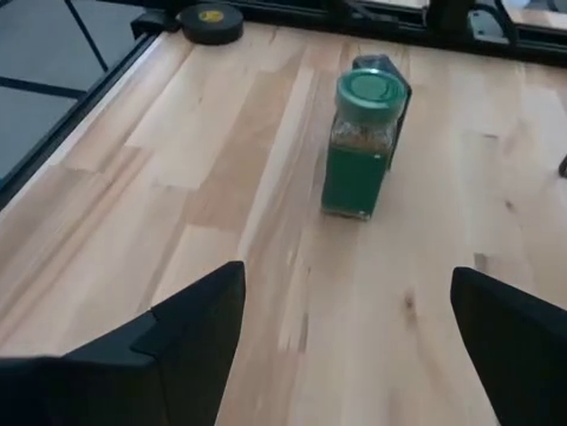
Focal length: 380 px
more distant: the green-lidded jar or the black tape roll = black tape roll
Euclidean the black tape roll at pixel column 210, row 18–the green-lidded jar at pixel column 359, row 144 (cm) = 34.4
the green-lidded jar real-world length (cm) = 13.5
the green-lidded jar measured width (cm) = 4.5
